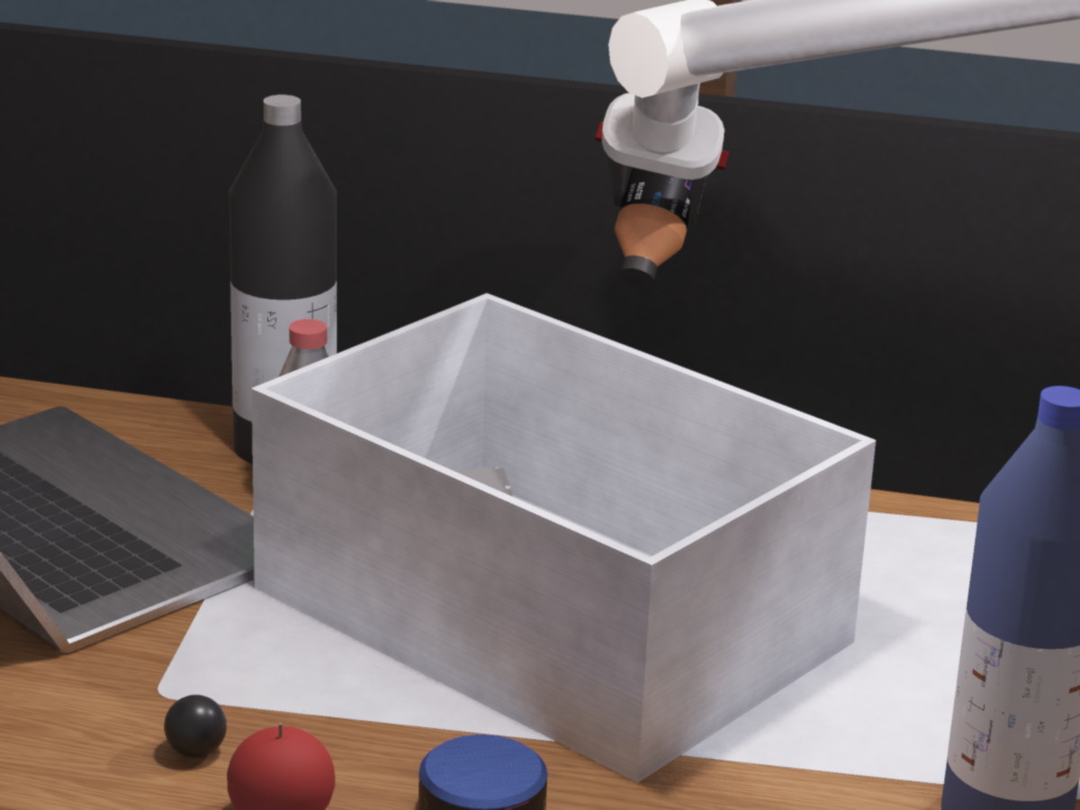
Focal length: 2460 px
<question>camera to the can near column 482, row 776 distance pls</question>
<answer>1.62 m</answer>
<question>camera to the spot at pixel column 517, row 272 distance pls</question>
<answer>2.33 m</answer>
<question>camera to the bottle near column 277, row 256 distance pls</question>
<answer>2.00 m</answer>
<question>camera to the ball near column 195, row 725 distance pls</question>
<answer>1.66 m</answer>
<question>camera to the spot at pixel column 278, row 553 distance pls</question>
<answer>1.87 m</answer>
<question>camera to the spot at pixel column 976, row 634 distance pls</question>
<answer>1.58 m</answer>
